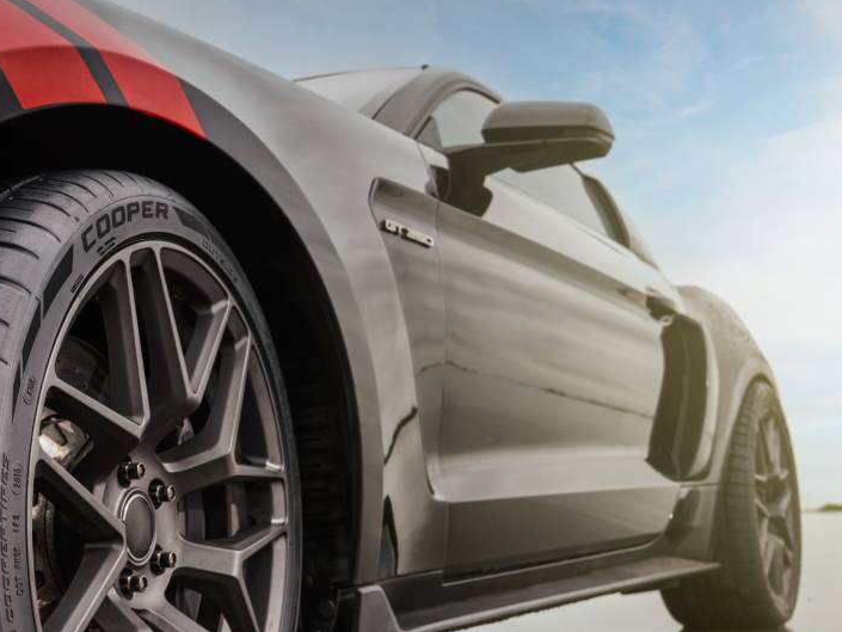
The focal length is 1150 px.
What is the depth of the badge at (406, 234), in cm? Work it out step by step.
Edge pixels: (379, 222), (434, 244)
Physical span ~ 8.0 cm
Apparent span = sqrt((434 - 379)**2 + (244 - 222)**2) = 59 px
Distance = focal length * physical span / apparent span = 1150 * 8.0 / 59 = 155.9 cm
